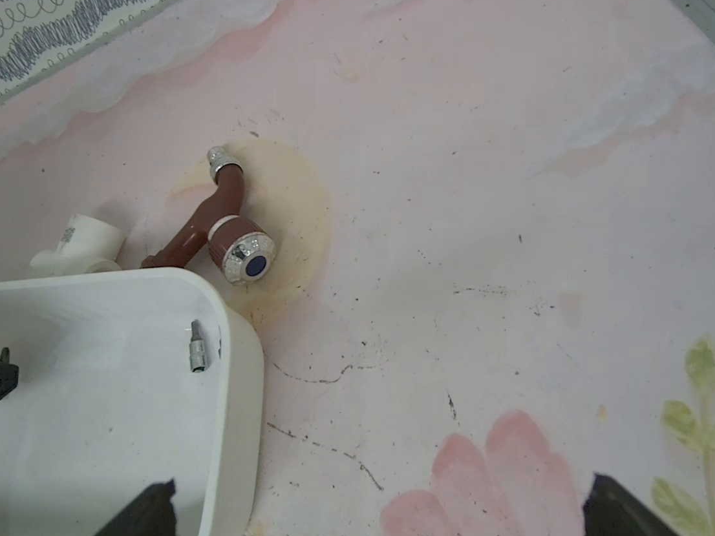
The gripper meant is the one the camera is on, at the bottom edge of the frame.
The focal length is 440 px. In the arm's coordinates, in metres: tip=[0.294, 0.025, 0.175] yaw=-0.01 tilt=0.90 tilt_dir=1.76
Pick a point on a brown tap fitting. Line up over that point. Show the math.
Brown tap fitting: at (240, 246)
Spot straight below the gripper: (448, 476)
Gap right in the picture: about -0.119 m
Gap up in the picture: about 0.123 m
Picture right, in the arm's axes = (cos(yaw), sin(yaw)) = (cos(-0.01), sin(-0.01)) = (1.000, -0.010)
Picture up, in the arm's axes = (-sin(yaw), cos(yaw)) = (0.010, 1.000)
Move = gap right * picture right + gap up * picture up = -0.119 * (1.000, -0.010) + 0.123 * (0.010, 1.000) = (-0.118, 0.124) m
New position = tip + move = (0.294, 0.025) + (-0.118, 0.124) = (0.176, 0.149) m
Distance to move = sqrt((-0.118)^2 + 0.124^2) = 0.171 m
Lined up before moving (within 0.02 m)? 0.171 >= 0.02, so no
